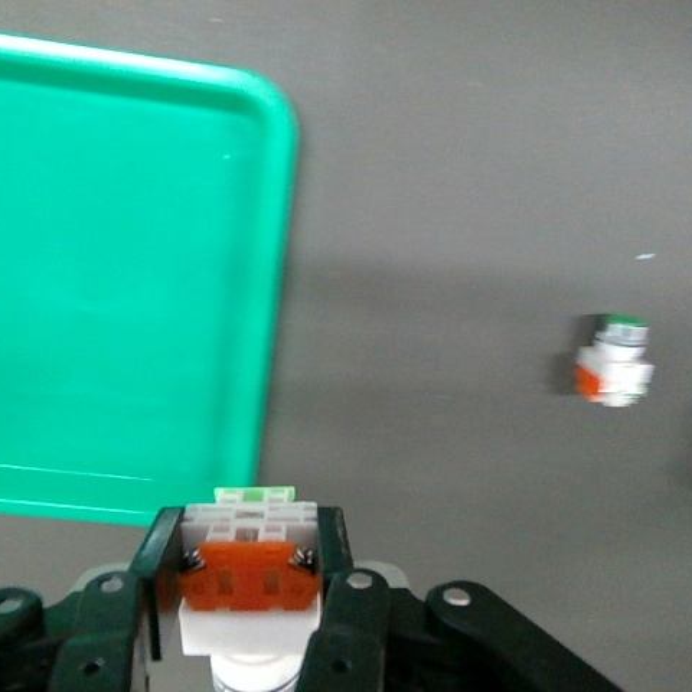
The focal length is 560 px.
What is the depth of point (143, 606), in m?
0.113
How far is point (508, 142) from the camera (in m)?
0.369
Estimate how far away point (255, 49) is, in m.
0.343
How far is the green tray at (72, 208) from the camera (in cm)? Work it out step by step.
Real span ≈ 32.9 cm
Edge pixels: (16, 512), (73, 47)
Apparent span = √((73 − 16)² + (512 − 47)²) = 468 px
Distance from the camera = focal length × real span / apparent span = 560 × 32.9 / 468 = 39.4 cm
